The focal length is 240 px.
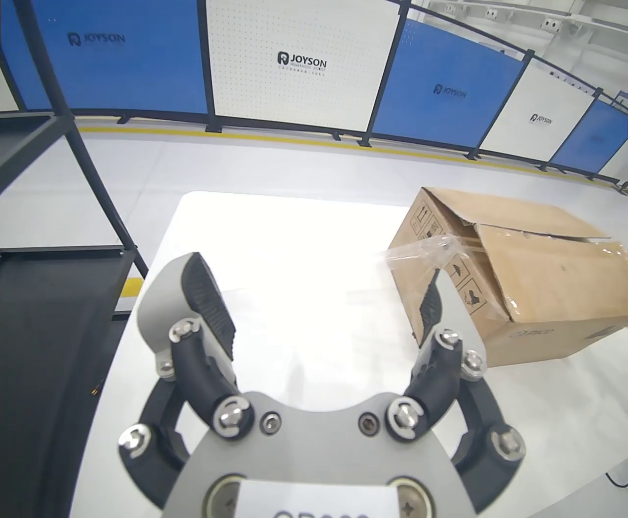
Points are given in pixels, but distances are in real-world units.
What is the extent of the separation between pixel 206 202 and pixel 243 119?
6.698ft

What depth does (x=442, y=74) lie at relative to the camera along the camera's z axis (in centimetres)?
209.2

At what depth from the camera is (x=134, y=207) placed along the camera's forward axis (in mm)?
1300

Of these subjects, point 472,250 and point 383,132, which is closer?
point 472,250

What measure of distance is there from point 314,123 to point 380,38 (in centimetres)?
85.4

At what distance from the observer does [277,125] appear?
86.85 inches

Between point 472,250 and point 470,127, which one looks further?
point 470,127

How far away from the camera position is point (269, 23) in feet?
5.304

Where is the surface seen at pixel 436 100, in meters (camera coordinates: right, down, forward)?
(1.164, -1.590, 2.270)

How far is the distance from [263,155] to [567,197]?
3.659 metres

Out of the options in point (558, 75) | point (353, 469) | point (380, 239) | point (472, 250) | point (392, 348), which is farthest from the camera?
point (558, 75)

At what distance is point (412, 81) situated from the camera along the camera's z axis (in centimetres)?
210.2

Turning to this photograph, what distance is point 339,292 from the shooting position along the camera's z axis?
0.404 meters

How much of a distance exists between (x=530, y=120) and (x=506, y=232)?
3.564 m

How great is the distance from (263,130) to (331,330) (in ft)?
7.965

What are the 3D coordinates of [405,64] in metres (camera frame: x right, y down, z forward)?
(0.747, -1.719, 1.979)

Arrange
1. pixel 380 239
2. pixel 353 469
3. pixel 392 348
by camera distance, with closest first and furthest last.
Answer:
pixel 353 469 < pixel 392 348 < pixel 380 239

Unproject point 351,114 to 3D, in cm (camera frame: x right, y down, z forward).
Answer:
(29.8, -141.0, 224.7)

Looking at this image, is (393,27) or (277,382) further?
(393,27)

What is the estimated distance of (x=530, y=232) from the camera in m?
0.309

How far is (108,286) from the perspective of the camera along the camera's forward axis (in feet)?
1.794

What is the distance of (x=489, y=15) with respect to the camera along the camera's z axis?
2458mm

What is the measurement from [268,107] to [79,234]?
1747mm
